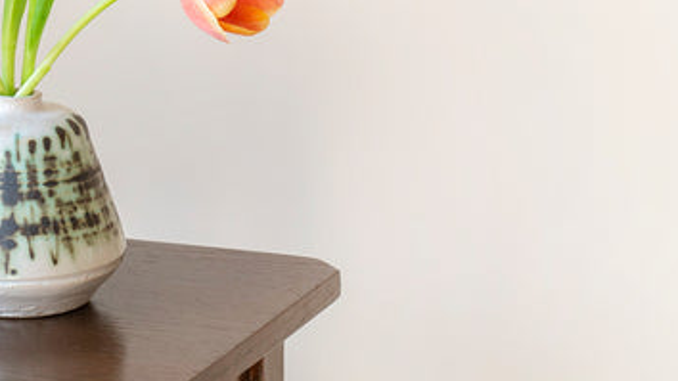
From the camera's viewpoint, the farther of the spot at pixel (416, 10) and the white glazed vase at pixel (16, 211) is the spot at pixel (416, 10).
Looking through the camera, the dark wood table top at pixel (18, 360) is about 1.67 m away.
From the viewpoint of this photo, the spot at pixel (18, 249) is 1.71 m away.
